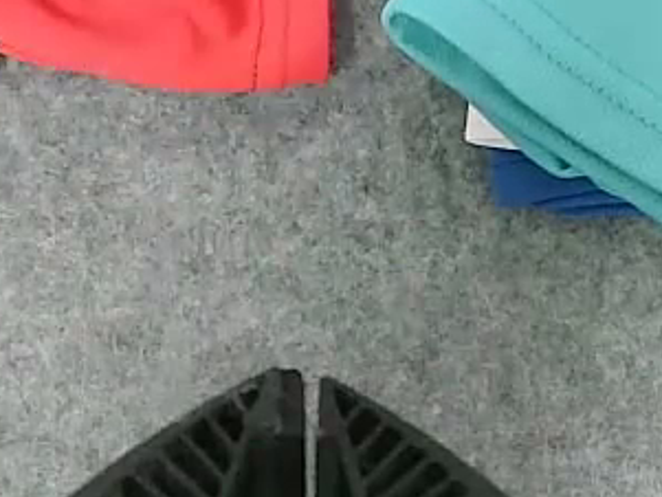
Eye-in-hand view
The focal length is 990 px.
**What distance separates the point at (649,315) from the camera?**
254 mm, roughly.

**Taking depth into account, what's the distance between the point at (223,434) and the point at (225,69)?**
Somewhere around 133 mm.

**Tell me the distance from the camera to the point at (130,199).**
246 mm, roughly.

